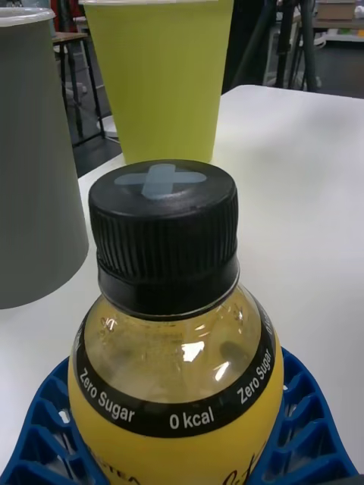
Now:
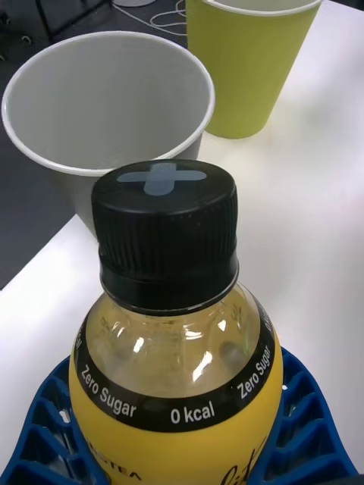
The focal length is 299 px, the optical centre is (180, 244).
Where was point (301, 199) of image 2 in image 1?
[252, 227]
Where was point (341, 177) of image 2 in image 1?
[304, 203]
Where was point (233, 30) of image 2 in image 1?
[127, 26]
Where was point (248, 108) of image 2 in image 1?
[175, 133]
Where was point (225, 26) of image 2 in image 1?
[117, 23]
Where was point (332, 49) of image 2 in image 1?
[280, 110]
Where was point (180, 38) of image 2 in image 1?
hidden
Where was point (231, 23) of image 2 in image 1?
[122, 16]
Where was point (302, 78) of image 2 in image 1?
[251, 129]
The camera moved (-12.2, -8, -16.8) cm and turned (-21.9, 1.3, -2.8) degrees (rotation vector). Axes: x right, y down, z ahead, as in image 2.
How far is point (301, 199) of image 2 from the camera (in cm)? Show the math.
Match in image 1: (252, 227)
Lens distortion: small
Without the rotation = (252, 227) rotated by (21.9, -1.3, 2.8) degrees = (255, 108)
Parallax in y = 108 - 199 = -91 px
Pixels from centre = 108 - 244 = -136 px
Depth = (focal length · move down - pixels from centre · move ahead) / parallax = (299 · (-8) - (-136) · (-16.8)) / (-91) = (-2392 - 2284.8) / (-91) = -4676.8 / (-91) = 51.4 cm
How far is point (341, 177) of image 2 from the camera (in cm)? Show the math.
Match in image 1: (304, 203)
Lens distortion: small
Without the rotation = (304, 203) rotated by (21.9, -1.3, 2.8) degrees = (317, 82)
Parallax in y = 82 - 177 = -95 px
Pixels from centre = 82 - 244 = -162 px
Depth = (focal length · move down - pixels from centre · move ahead) / parallax = (299 · (-8) - (-162) · (-16.8)) / (-95) = (-2392 - 2721.6) / (-95) = -5113.6 / (-95) = 53.8 cm
